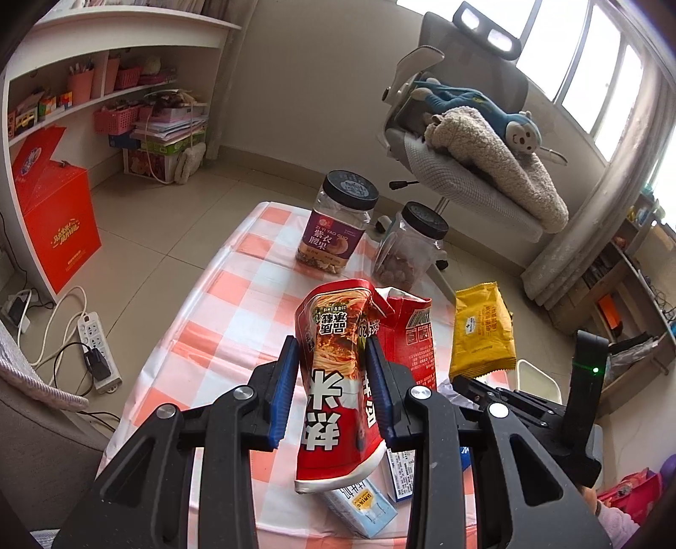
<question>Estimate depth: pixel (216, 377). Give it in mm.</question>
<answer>284mm</answer>
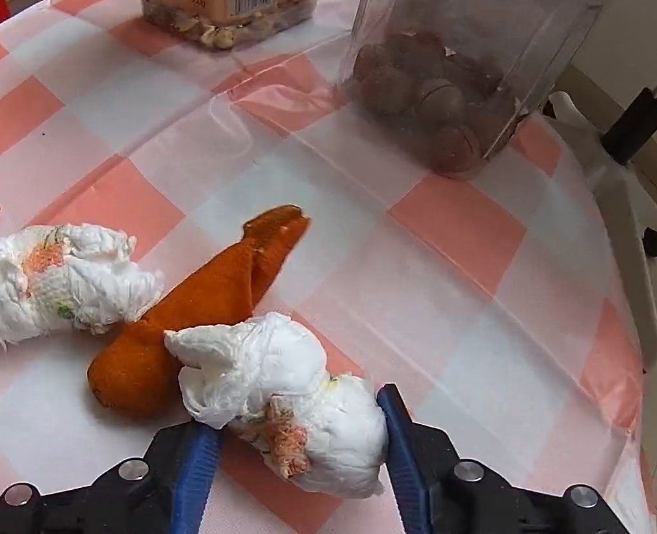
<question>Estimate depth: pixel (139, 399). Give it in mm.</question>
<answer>104mm</answer>
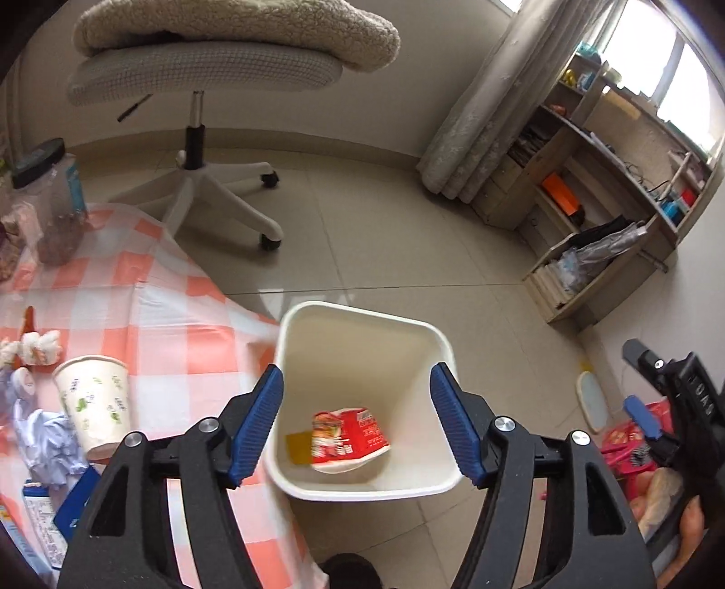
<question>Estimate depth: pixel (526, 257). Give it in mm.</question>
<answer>1294mm</answer>
